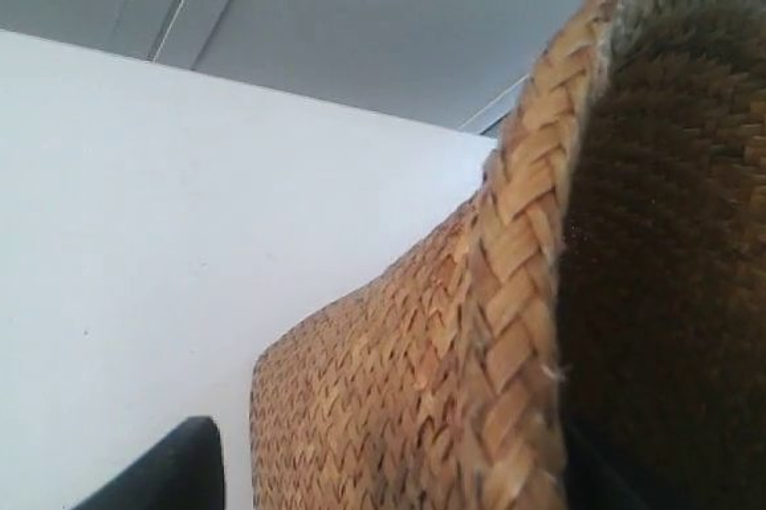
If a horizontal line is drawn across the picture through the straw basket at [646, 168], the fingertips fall below it.
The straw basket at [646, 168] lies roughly 18 centimetres from the fingertips.
